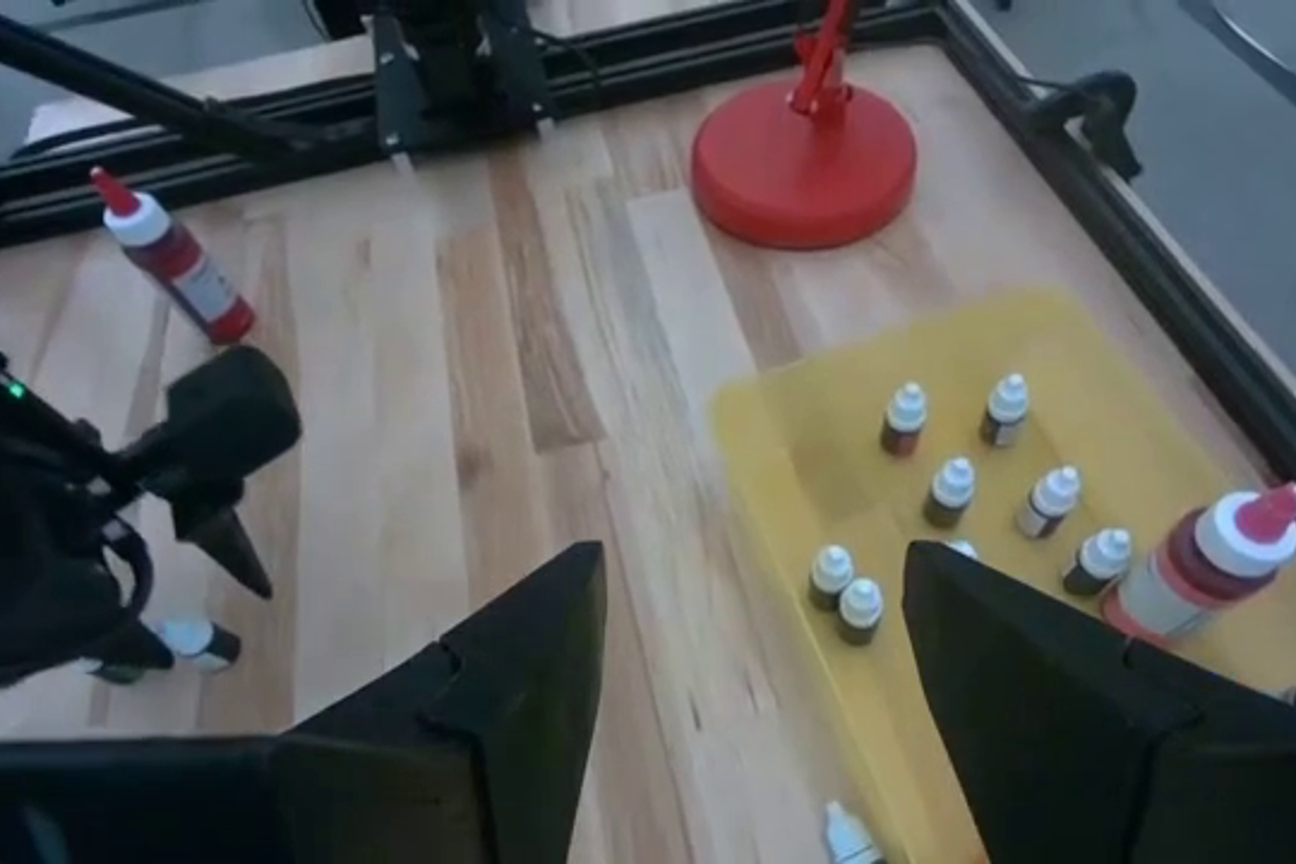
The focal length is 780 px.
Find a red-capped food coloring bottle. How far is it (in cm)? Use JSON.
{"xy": [159, 243], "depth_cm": 42.3}
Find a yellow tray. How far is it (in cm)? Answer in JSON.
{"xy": [826, 493], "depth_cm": 39.8}
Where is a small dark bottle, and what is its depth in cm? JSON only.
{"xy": [906, 409], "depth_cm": 38.4}
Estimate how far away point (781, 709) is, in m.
0.34
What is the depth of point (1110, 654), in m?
0.07
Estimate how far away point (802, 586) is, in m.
0.37
